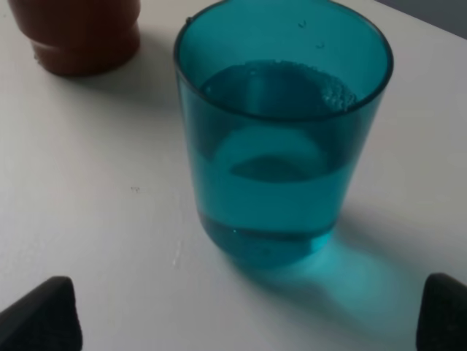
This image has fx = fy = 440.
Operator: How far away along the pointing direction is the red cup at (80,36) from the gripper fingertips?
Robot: 0.185 metres
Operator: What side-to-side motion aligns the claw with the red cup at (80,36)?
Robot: 0.090 metres left
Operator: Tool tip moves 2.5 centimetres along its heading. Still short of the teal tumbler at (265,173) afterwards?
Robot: yes
